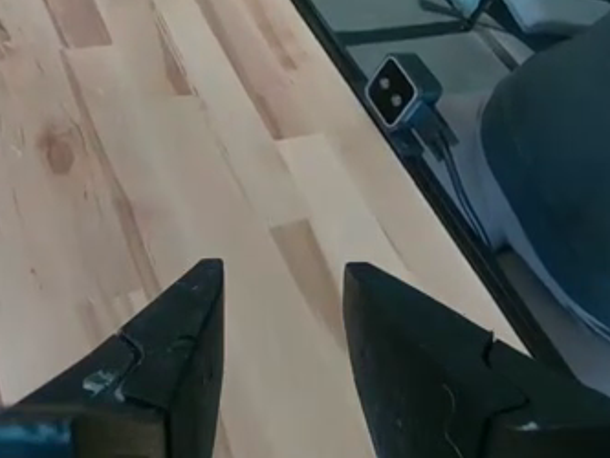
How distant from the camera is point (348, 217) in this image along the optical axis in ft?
1.421

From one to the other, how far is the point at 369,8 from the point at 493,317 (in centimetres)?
194.3

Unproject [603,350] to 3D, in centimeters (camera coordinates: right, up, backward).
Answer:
(32.6, -13.3, -70.5)

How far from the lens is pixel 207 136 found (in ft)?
1.415

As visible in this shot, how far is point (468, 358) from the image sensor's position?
0.073 meters

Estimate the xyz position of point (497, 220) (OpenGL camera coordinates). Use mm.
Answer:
(230, 11, -752)

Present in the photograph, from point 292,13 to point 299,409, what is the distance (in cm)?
36.6

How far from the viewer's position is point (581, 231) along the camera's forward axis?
0.699 m

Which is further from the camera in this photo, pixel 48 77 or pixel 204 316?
pixel 48 77

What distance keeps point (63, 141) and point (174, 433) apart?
36.8 centimetres

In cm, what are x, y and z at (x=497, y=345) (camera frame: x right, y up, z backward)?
(2.3, -1.4, -7.7)

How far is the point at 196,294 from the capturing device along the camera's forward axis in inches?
3.48

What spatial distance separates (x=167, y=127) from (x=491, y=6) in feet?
7.109

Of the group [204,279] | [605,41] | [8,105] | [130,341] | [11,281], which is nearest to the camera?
[130,341]

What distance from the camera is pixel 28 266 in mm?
331

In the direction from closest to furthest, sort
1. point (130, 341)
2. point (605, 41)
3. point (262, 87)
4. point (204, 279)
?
1. point (130, 341)
2. point (204, 279)
3. point (262, 87)
4. point (605, 41)

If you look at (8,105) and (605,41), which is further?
(605,41)

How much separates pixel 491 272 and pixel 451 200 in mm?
62

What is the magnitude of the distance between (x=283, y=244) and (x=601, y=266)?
0.442 m

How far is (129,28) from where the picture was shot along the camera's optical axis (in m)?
0.468

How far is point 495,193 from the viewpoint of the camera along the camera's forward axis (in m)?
0.769

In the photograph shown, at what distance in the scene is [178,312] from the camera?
0.269ft

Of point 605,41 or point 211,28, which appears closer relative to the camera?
point 211,28
